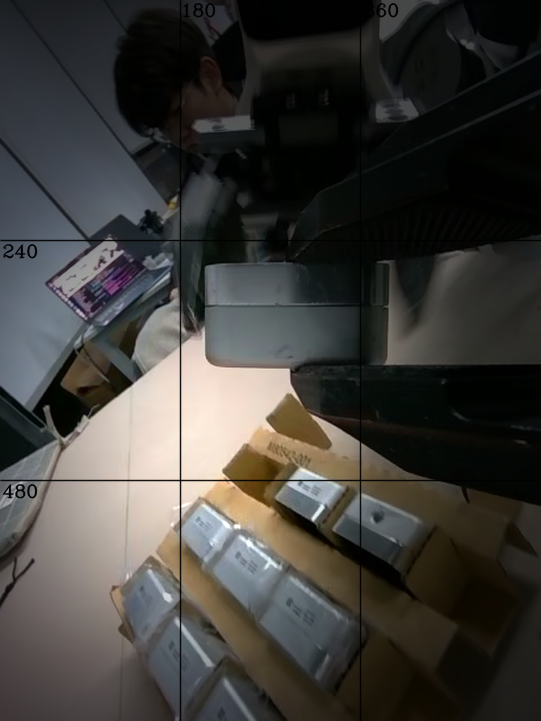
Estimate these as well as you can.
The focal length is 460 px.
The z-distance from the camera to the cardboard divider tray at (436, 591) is 17.9 cm.
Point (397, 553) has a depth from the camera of 17.5 cm.
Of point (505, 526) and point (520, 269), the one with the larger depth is point (520, 269).
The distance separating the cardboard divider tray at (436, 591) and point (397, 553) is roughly 2.4 cm.
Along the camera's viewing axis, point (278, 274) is 9.9 cm out.
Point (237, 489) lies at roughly 28.5 cm from the camera.
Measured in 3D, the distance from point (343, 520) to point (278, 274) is 13.9 cm.
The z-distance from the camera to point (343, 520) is 20.2 cm.
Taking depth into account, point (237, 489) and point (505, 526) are 16.0 cm apart.
